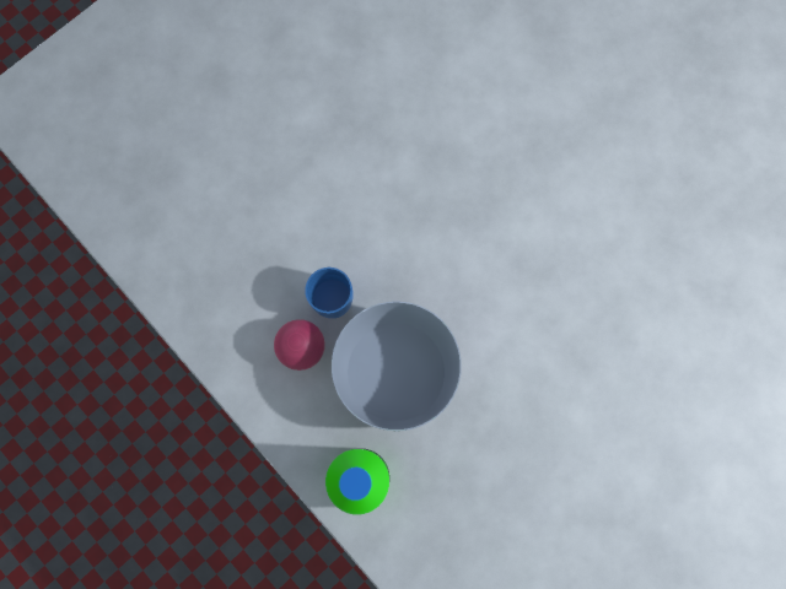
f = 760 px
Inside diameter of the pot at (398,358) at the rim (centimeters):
13.3 centimeters
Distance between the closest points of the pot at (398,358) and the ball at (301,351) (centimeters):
1.8 centimeters
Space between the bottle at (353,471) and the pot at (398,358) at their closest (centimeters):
2.4 centimeters
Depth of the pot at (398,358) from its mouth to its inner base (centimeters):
7.6 centimeters
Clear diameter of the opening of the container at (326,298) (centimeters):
4.8 centimeters
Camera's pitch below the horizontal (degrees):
79°
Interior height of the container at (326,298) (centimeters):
4.8 centimeters
